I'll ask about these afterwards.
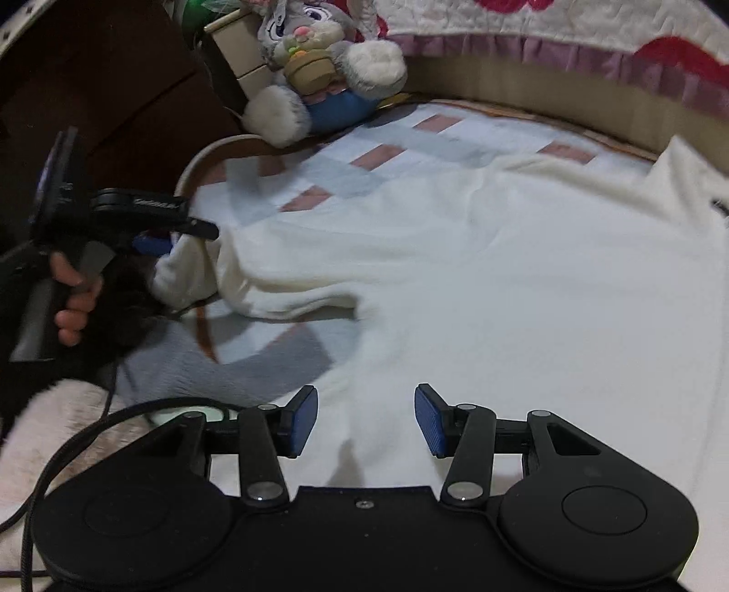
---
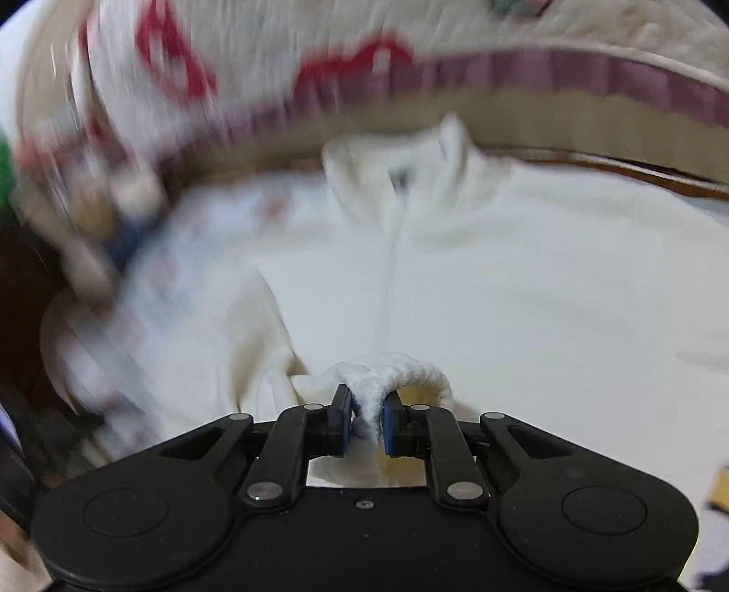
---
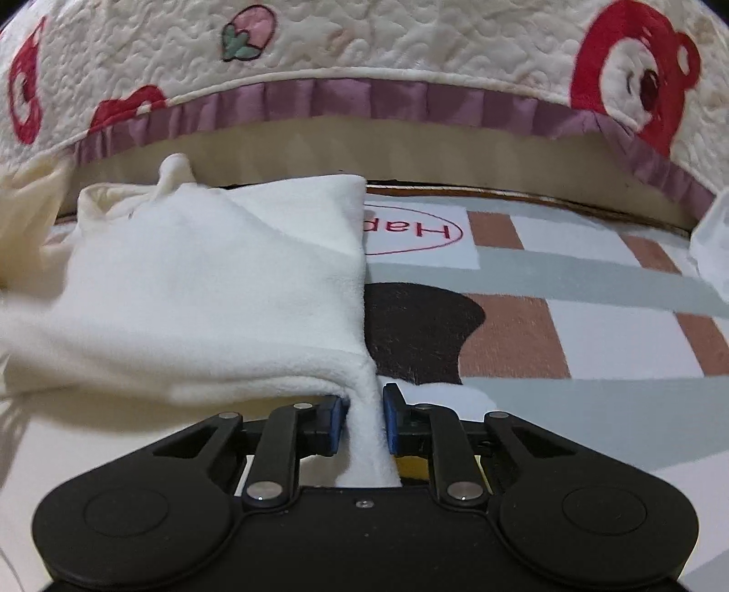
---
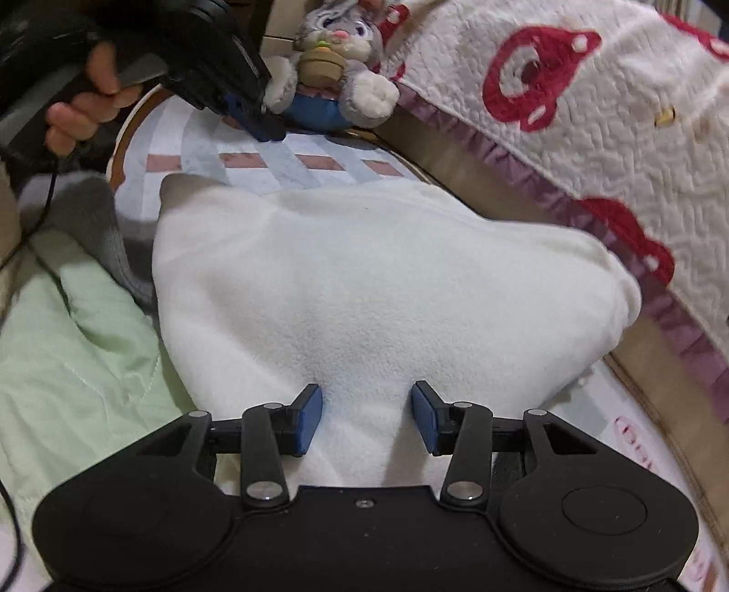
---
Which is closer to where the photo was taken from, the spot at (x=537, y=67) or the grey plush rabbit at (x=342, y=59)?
the spot at (x=537, y=67)
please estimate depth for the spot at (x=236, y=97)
roughly 14.9 cm
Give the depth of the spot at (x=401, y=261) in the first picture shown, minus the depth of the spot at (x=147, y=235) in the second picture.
-35.0 cm
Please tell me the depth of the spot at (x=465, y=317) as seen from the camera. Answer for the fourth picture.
roughly 15.6 cm
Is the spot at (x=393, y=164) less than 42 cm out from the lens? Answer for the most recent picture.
no
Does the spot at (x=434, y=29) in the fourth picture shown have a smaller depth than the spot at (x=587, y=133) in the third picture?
no
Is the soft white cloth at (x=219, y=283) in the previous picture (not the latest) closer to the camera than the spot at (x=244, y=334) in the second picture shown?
yes
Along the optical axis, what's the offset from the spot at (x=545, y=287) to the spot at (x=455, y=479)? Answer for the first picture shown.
roughly -16.7 cm
